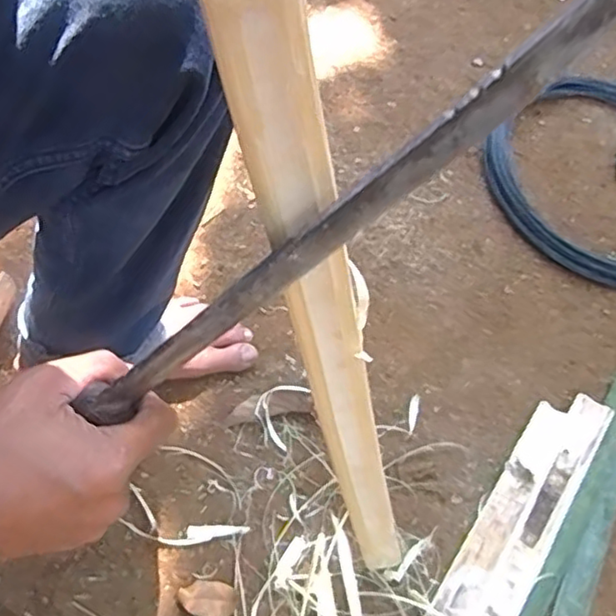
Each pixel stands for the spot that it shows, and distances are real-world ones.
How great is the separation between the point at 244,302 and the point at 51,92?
0.141 m

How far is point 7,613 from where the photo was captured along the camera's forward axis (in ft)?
1.709

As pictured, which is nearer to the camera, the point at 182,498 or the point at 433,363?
the point at 182,498

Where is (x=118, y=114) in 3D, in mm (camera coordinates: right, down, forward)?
(-93, -95, 300)

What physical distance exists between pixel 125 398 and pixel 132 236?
0.154m

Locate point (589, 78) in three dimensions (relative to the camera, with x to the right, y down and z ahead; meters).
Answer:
(0.385, -0.319, 0.941)

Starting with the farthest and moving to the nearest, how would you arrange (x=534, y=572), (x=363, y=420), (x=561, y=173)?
(x=561, y=173)
(x=534, y=572)
(x=363, y=420)

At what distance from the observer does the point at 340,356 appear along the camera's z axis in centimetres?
35.1

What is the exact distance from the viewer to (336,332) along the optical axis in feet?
1.101

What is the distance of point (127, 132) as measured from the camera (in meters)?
0.311

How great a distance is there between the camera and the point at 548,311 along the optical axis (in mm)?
769

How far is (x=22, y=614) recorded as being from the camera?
52.1cm

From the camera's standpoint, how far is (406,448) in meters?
0.660

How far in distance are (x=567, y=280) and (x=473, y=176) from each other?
169 millimetres

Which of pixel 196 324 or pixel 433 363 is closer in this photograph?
pixel 196 324

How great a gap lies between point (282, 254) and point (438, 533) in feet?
1.500

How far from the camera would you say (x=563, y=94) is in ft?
3.017

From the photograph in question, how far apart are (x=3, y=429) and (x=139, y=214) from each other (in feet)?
0.576

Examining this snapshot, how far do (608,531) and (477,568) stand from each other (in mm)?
143

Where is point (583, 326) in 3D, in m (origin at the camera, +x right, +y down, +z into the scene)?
(0.309, 0.021, 0.771)

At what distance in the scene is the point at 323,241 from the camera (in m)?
0.270

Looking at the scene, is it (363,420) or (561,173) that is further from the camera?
(561,173)

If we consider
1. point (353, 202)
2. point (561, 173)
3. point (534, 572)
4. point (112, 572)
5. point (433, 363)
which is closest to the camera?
point (353, 202)
